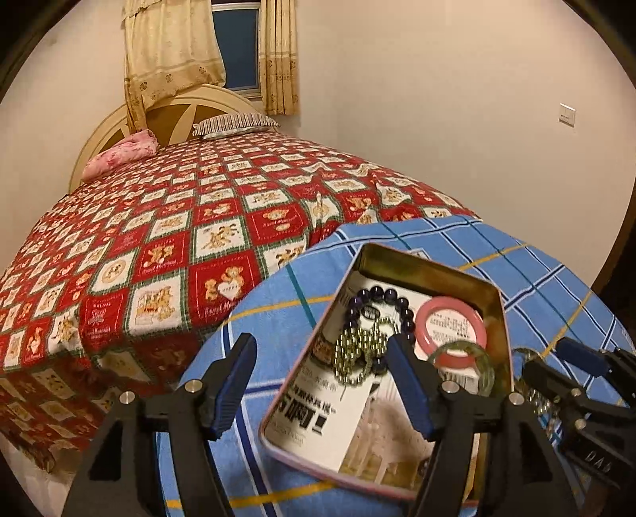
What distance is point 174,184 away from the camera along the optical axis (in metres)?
0.618

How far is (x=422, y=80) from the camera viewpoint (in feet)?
3.642

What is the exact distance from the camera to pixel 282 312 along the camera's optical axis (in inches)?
8.70

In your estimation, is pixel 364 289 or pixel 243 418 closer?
pixel 243 418

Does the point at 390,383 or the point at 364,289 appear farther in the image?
the point at 364,289

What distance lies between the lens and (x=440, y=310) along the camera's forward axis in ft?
0.745

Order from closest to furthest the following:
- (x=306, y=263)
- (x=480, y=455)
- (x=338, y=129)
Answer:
(x=480, y=455), (x=306, y=263), (x=338, y=129)

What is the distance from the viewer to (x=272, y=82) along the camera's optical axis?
155.1cm

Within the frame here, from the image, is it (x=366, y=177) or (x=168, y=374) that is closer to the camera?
(x=168, y=374)

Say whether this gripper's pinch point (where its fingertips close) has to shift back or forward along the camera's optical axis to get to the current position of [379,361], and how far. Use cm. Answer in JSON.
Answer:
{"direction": "forward", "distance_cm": 4.5}

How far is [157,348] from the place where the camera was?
0.251 m

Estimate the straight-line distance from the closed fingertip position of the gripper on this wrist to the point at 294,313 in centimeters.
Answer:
9.3

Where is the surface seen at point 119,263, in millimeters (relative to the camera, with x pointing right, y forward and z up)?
(-324, 297, 17)

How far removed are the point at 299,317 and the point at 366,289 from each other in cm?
6.8

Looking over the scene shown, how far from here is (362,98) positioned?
1.644 m

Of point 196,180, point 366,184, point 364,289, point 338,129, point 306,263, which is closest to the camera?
point 364,289

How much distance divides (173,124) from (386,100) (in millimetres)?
1673

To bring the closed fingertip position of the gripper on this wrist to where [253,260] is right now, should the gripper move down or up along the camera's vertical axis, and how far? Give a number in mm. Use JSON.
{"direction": "up", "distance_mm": 54}

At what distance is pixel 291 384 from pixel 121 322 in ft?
0.776

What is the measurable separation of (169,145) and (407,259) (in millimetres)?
2104

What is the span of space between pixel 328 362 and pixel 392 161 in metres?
1.842

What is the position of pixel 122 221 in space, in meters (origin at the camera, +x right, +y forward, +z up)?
(-0.480, 0.438, 0.128)

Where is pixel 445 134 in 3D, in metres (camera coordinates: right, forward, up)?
(0.767, 1.172, 0.857)

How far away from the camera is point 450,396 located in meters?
0.065

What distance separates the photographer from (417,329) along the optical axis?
205 mm

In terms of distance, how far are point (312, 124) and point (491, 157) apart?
168.1 cm

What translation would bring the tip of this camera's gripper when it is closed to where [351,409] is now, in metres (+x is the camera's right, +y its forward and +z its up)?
(0.023, 0.023, -0.060)
